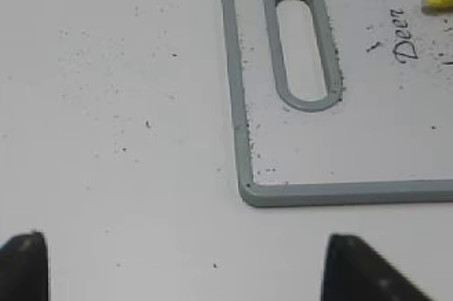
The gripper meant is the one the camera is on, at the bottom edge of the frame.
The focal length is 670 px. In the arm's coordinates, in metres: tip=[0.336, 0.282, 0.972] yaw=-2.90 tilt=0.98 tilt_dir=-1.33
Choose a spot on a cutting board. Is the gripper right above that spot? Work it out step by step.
Cutting board: at (251, 72)
Spot straight below the gripper: below the image
Offset right in the image ≈ 0.046 m
Offset up in the image ≈ 0.219 m
Image right, in the arm's axes = (cos(yaw), sin(yaw)) = (cos(-2.90), sin(-2.90)) = (-0.971, -0.239)
Image up, in the arm's axes = (-sin(yaw), cos(yaw)) = (0.239, -0.971)
Move = offset right × image right + offset up × image up = 0.046 × (-0.971, -0.239) + 0.219 × (0.239, -0.971) = (0.008, -0.224) m
Target = tip + move = (0.336, 0.282) + (0.008, -0.224) = (0.344, 0.058) m
Length of the move = √(0.008² + (-0.224)²) = 0.224 m
Lined up (within 0.02 m)? 0.224 ≥ 0.02, so no
